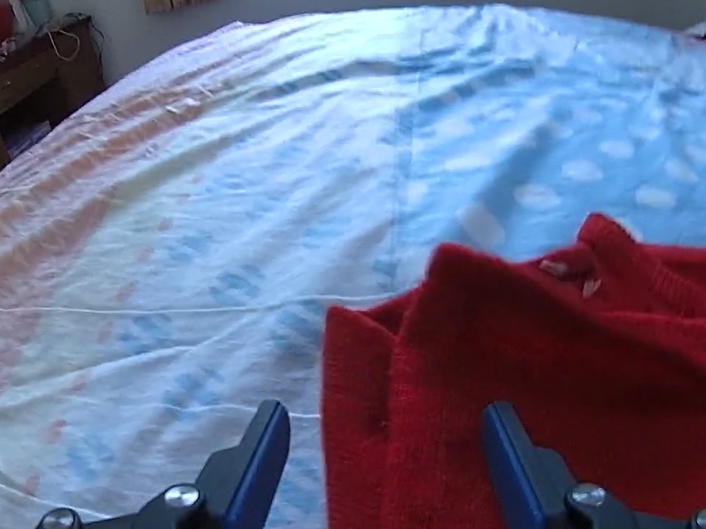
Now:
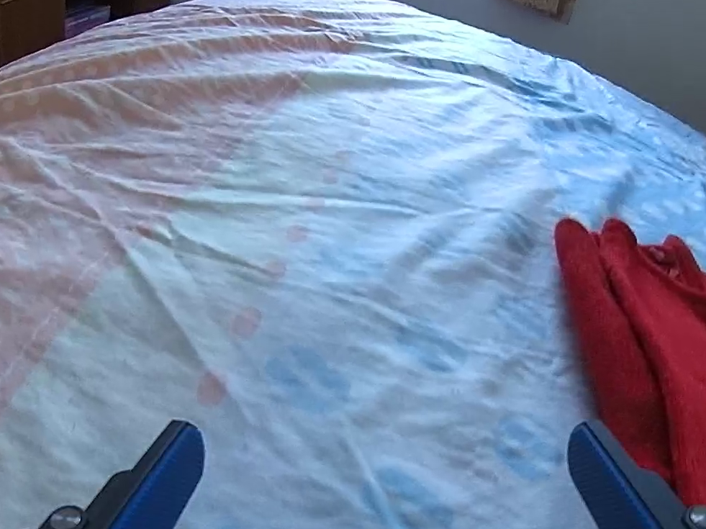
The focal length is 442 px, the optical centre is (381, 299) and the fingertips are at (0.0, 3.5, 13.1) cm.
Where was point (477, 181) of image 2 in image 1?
[280, 258]
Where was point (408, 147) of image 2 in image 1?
[205, 241]
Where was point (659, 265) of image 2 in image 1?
[564, 284]
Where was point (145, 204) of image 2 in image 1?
out of view
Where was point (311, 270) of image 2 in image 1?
[58, 478]
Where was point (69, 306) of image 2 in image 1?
out of view
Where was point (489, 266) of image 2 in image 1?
[245, 413]
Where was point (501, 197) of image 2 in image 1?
[299, 274]
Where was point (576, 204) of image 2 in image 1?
[419, 234]
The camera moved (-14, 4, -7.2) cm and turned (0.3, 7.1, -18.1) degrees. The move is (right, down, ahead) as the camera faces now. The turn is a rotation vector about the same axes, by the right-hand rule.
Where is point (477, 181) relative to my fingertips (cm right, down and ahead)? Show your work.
Match in image 1: (280, 258)
Lens distortion: small
With the camera's turn undone = (280, 258) rotated by (-0.3, -7.1, 18.1) degrees = (240, 220)
Parallax in x = 240 - 477 = -237 px
Pixels from centre = 240 - 381 = -141 px
Depth = (focal length · move right - pixels from centre · move ahead) / parallax = (442 · (-14) - (-141) · (-7.2)) / (-237) = (-6188 - 1015.2) / (-237) = -7203.2 / (-237) = 30.4 cm
Right of the camera ≈ 6.9 cm
Down from the camera ≈ -8.4 cm
Offset = (right, down, depth) - fingertips = (6.9, -8.4, 30.4) - (0.0, 3.5, 13.1) = (6.9, -11.9, 17.3) cm
Between the fingers? no
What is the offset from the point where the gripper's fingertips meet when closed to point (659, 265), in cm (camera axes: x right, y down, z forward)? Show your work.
Match in image 1: (564, 284)
Lens distortion: too large to triangulate
Estimated depth ≈ 26.9 cm
Right of the camera ≈ 19.8 cm
Down from the camera ≈ -2.4 cm
Offset = (right, down, depth) - fingertips = (19.8, -2.4, 26.9) - (0.0, 3.5, 13.1) = (19.8, -5.9, 13.8) cm
Between the fingers? no
